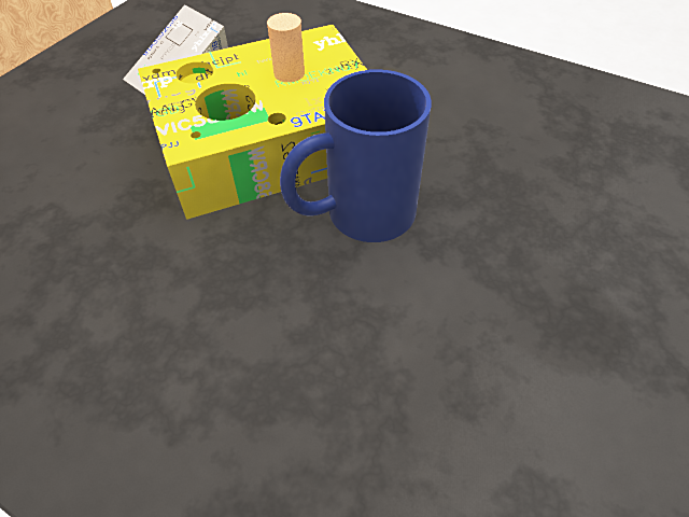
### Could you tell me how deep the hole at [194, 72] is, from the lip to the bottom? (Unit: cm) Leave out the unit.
1.1

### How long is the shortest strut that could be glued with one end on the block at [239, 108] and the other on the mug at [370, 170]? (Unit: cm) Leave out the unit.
1.2

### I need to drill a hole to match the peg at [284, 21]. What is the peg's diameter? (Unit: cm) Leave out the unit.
2.5

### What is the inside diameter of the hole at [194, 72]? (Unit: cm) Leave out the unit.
3.0

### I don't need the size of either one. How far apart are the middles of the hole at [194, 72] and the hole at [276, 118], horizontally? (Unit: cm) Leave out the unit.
9.2

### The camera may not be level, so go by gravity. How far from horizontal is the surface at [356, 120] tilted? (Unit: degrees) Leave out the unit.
90

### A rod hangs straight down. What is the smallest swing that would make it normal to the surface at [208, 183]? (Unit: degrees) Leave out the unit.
90

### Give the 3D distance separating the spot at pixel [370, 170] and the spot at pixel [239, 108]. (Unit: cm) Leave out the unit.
16.0

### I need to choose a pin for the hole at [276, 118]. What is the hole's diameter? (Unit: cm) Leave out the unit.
1.4

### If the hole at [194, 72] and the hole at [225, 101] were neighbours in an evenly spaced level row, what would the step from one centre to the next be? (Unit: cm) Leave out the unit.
4.8

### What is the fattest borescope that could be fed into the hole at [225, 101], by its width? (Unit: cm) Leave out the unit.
4.6

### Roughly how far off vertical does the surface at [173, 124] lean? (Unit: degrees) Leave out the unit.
90

